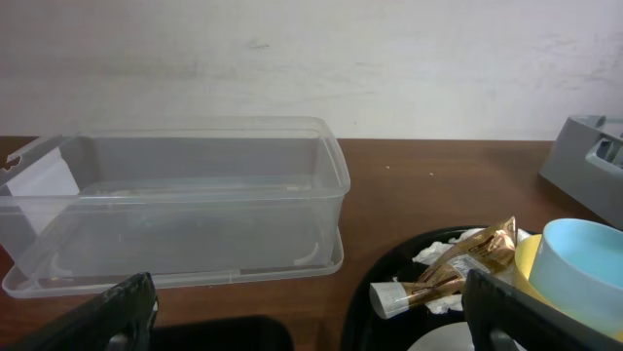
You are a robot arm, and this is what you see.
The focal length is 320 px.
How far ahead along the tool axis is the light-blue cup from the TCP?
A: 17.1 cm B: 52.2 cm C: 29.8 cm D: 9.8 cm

D: 9.8 cm

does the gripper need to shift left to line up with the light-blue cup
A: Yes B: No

B: No

